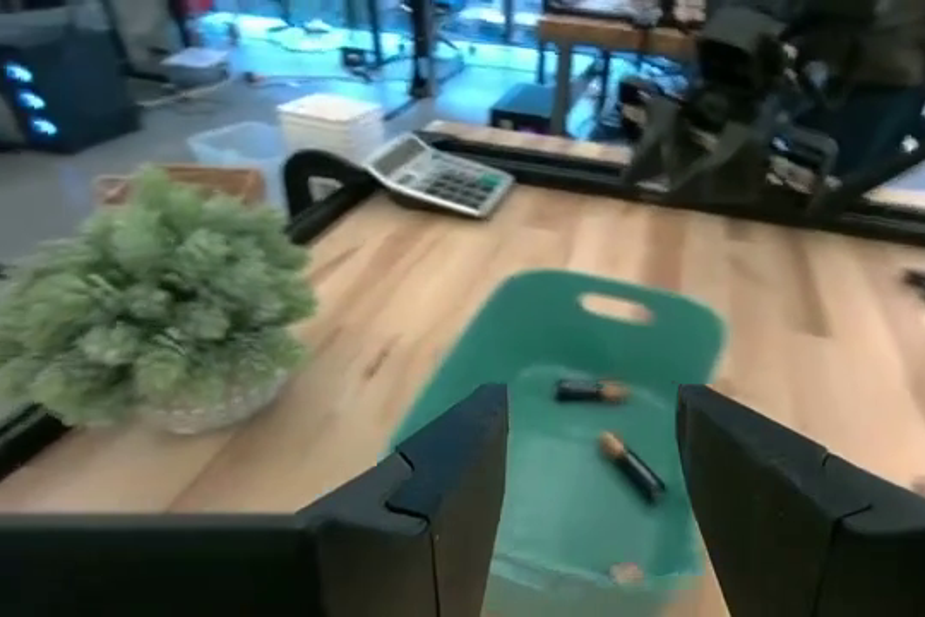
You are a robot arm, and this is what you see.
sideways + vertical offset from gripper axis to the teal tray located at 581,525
0.008 m to the right / 0.159 m down
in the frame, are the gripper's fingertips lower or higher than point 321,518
higher
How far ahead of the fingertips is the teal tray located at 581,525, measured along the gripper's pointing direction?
0.151 m
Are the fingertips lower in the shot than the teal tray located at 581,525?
no
